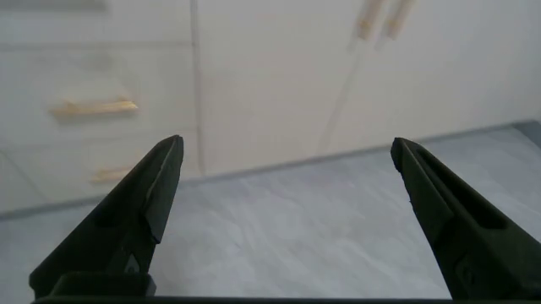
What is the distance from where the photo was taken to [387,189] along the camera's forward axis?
1.066 m

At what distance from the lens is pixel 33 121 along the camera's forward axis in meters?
0.584

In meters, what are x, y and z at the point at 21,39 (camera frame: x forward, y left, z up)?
(0.464, 0.418, 0.188)

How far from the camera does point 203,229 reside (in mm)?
863

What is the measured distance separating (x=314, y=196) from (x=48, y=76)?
0.813 m

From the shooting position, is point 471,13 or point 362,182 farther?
point 362,182

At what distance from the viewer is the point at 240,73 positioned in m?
0.687

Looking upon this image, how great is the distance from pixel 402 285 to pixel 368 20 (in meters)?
0.781

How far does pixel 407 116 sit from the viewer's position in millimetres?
1083

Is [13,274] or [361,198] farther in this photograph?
[361,198]

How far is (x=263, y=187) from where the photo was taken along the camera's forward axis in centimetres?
98.3

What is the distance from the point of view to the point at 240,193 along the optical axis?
95.5 cm

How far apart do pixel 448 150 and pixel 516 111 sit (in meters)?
0.474

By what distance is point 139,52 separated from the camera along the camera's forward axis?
1.813 ft

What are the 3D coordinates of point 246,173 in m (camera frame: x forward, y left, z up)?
(1.002, 0.082, -0.084)

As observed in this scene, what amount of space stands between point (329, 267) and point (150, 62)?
0.751 meters

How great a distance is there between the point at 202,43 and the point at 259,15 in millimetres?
136

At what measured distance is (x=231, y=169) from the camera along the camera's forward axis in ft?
3.215

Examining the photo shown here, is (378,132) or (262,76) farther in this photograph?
(378,132)

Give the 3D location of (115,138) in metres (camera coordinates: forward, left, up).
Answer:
(0.700, 0.392, 0.031)

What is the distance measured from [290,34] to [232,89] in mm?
198
